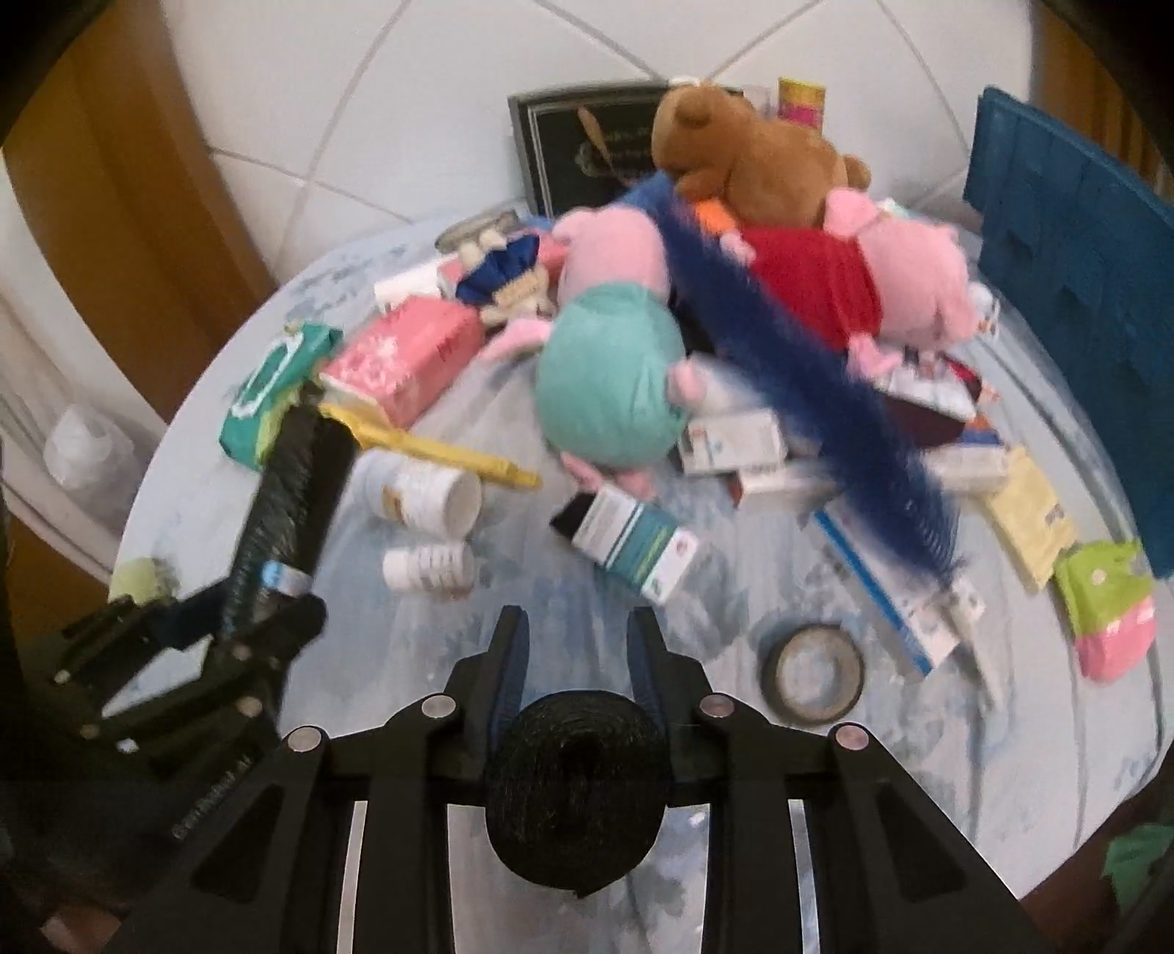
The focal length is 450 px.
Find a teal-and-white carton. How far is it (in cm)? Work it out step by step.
Position in the image: (636, 544)
Opposite edges: (603, 568), (651, 503)
Apparent span = √((651 − 603)² + (568 − 503)²) = 81 px
True span ≈ 4.1 cm
Depth = focal length × true span / apparent span = 450 × 4.1 / 81 = 22.8 cm
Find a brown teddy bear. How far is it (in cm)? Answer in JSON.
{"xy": [742, 158], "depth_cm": 26.2}
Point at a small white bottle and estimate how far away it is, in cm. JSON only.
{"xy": [429, 569], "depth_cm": 24.2}
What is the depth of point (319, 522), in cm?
15.2
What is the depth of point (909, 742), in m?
0.175
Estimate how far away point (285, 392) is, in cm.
32.7
